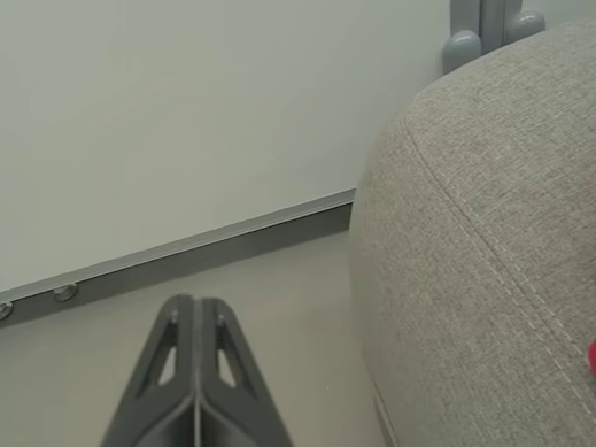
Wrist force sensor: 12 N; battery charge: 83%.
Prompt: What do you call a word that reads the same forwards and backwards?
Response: A palindrome

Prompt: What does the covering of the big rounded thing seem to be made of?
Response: It seems to be made of woven fabric.

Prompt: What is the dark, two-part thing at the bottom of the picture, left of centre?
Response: It looks like the robot's own gripper, with its fingers close together.

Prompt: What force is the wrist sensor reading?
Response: The wrist force sensor reads 12 N.

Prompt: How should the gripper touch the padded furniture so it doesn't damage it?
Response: Press on it gently and avoid snagging or dragging the fingertips across the cloth.

Prompt: Less than 57cm between the lens and the spot at pixel <516, 54>?
Response: yep

